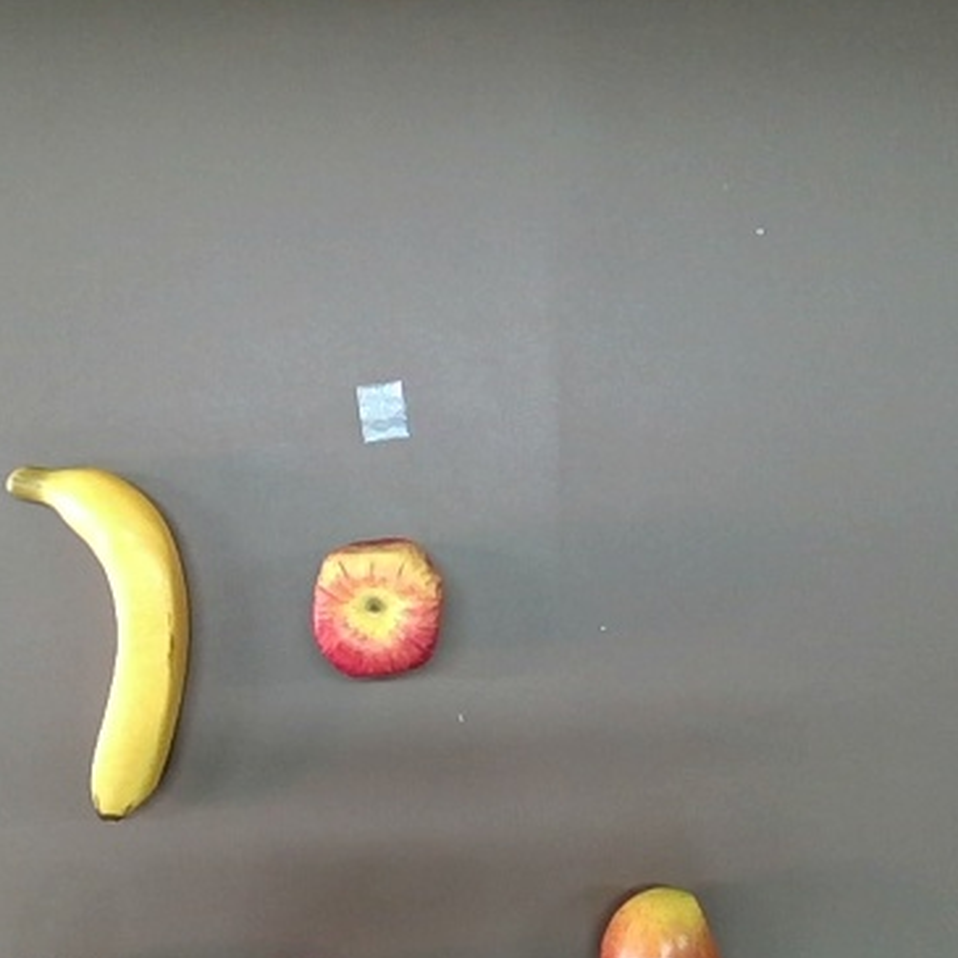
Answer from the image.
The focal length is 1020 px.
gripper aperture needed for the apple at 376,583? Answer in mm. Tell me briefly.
The true width of the apple at 376,583 is 61 mm.
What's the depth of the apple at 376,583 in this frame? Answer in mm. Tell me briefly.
Along the camera's viewing axis, the apple at 376,583 is 485 mm out.
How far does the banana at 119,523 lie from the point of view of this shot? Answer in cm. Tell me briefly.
The depth of the banana at 119,523 is 51.9 cm.
